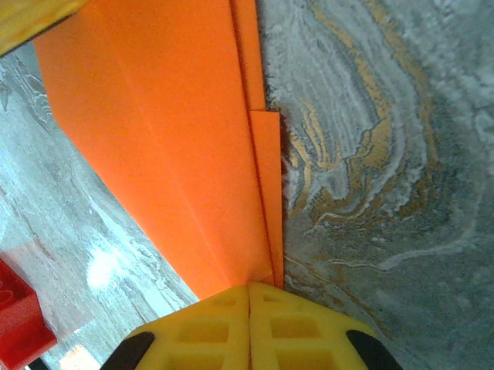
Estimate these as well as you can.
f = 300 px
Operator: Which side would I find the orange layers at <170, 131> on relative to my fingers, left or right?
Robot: left
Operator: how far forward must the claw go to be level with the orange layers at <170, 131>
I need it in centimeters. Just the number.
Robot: 1.0
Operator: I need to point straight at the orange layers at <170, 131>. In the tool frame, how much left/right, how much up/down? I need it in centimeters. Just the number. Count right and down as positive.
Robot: -2.2, -5.1
